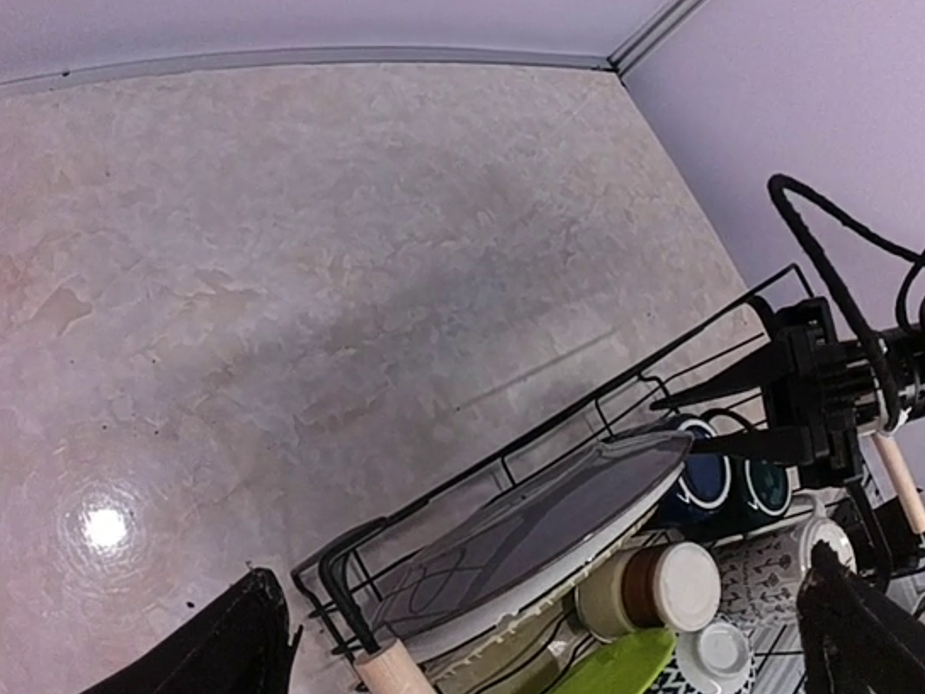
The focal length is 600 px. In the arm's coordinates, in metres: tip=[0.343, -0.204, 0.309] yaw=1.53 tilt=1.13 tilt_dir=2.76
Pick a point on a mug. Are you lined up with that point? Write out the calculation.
Mug: pixel (764, 568)
Where the gripper would land, going straight down: (253, 616)
Gap right in the picture ≈ 0.357 m
Gap up in the picture ≈ 0.041 m
Picture right, in the arm's axes = (cos(yaw), sin(yaw)) = (cos(1.53), sin(1.53)) = (0.041, 0.999)
Picture up, in the arm's axes = (-sin(yaw), cos(yaw)) = (-0.999, 0.041)
Move = gap right × picture right + gap up × picture up = 0.357 × (0.041, 0.999) + 0.041 × (-0.999, 0.041) = (-0.026, 0.358) m
Target = tip + move = (0.343, -0.204) + (-0.026, 0.358) = (0.317, 0.154) m
Distance to move = √((-0.026)² + 0.358²) = 0.359 m
Lined up (within 0.02 m)? 0.359 ≥ 0.02, so no
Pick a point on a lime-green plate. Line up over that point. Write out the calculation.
Lime-green plate: pixel (609, 682)
Where the gripper would land, going straight down: (253, 616)
Gap right in the picture ≈ 0.185 m
Gap up in the picture ≈ -0.031 m
Picture right, in the arm's axes = (cos(yaw), sin(yaw)) = (cos(1.53), sin(1.53)) = (0.041, 0.999)
Picture up, in the arm's axes = (-sin(yaw), cos(yaw)) = (-0.999, 0.041)
Move = gap right × picture right + gap up × picture up = 0.185 × (0.041, 0.999) + (-0.031) × (-0.999, 0.041) = (0.039, 0.184) m
Target = tip + move = (0.343, -0.204) + (0.039, 0.184) = (0.382, -0.020) m
Distance to move = √(0.039² + 0.184²) = 0.188 m
Lined up to begin with (within 0.02 m)? 0.188 ≥ 0.02, so no
